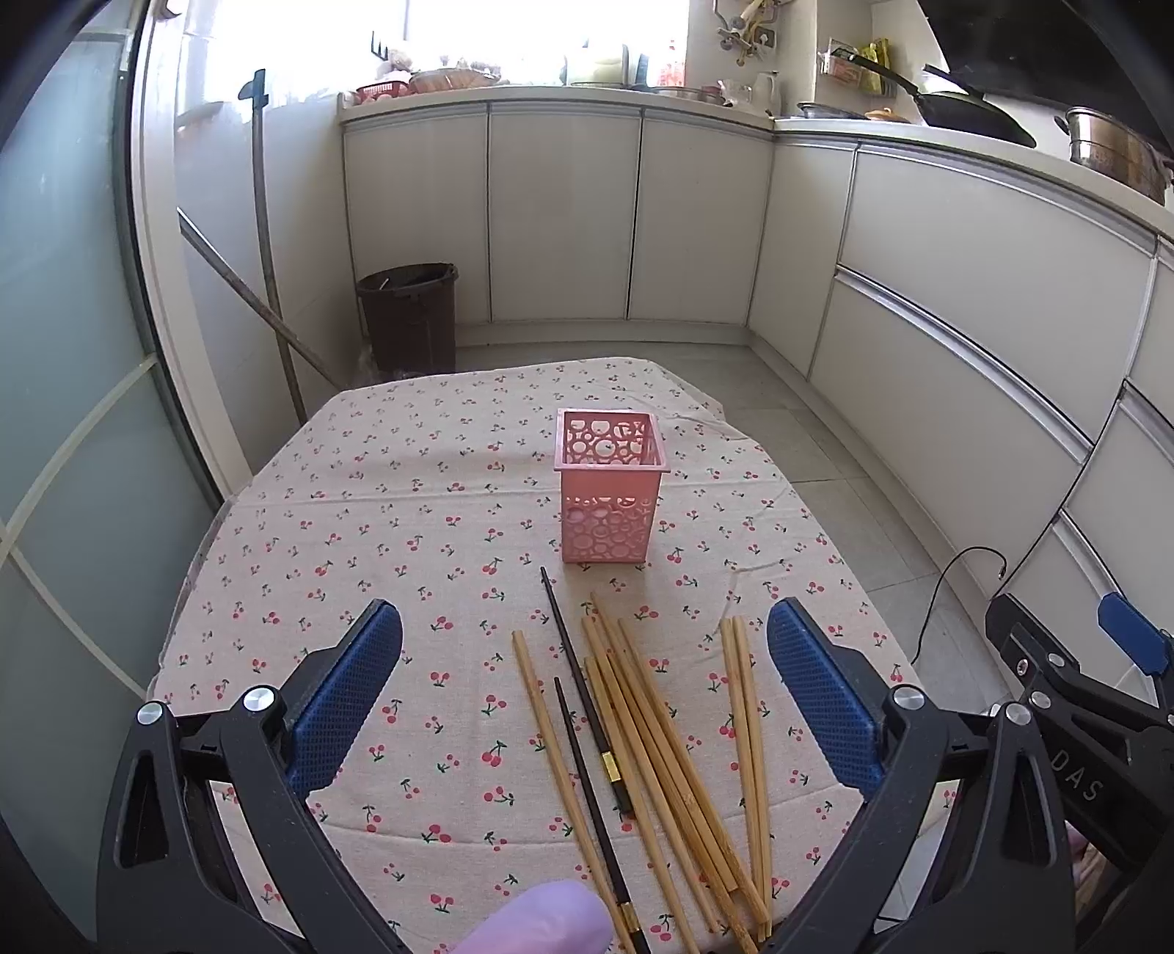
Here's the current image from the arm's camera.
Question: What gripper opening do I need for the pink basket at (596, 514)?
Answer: The pink basket at (596, 514): about 66 millimetres.

